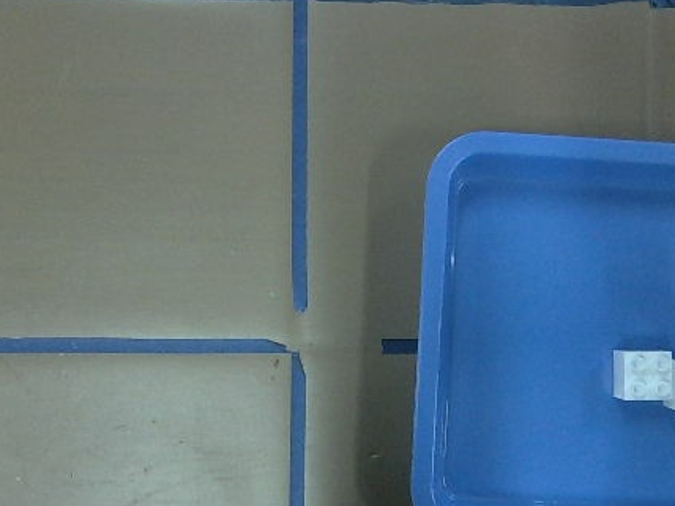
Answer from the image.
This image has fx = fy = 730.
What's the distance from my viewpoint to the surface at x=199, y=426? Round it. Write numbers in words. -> Nineteen inches
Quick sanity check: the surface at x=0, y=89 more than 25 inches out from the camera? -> No
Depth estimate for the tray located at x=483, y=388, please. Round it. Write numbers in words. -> Nineteen inches
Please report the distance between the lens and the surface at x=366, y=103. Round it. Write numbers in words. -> Twenty inches
